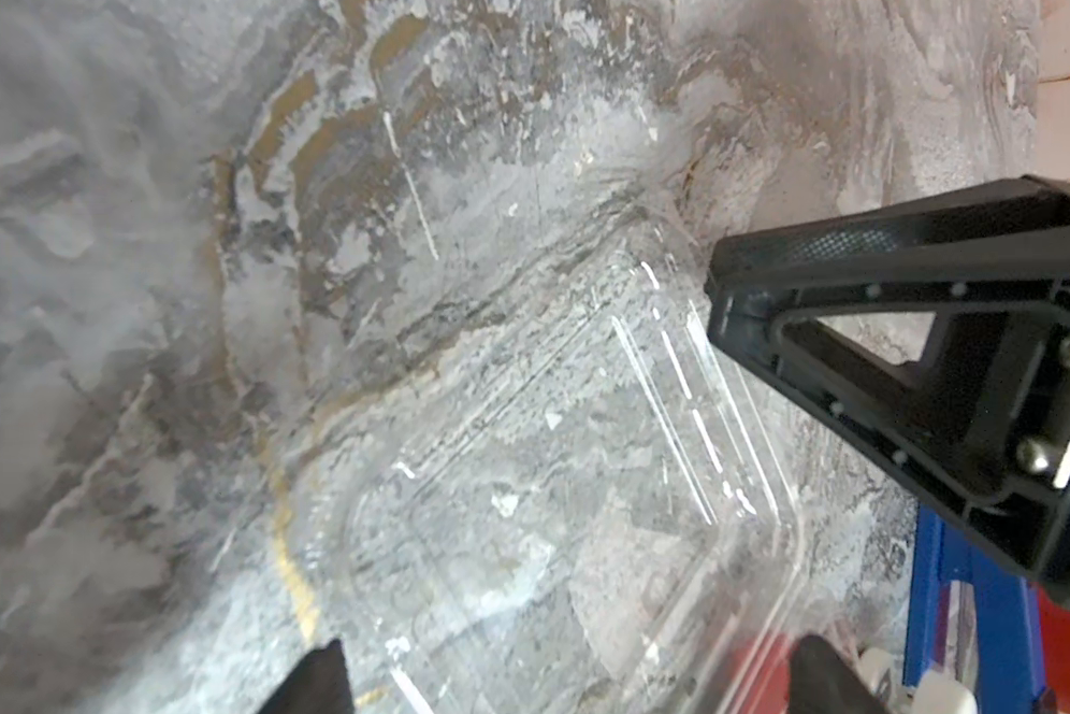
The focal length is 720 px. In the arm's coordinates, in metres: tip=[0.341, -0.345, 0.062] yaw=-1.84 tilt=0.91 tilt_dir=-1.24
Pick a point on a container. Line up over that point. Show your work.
Container: at (567, 561)
Going straight down, the gripper lands at: (380, 570)
Error right in the image ≈ 0.048 m
Error up in the image ≈ -0.013 m
Image right, in the arm's axes = (cos(yaw), sin(yaw)) = (cos(-1.84), sin(-1.84)) = (-0.266, -0.964)
Image up, in the arm's axes = (-sin(yaw), cos(yaw)) = (0.964, -0.266)
Move = error right × image right + error up × image up = 0.048 × (-0.266, -0.964) + (-0.013) × (0.964, -0.266) = (-0.025, -0.043) m
New position = tip + move = (0.341, -0.345) + (-0.025, -0.043) = (0.316, -0.388) m
Distance to move = √((-0.025)² + (-0.043)²) = 0.050 m
Lined up before the move (within 0.02 m)? 0.050 ≥ 0.02, so no
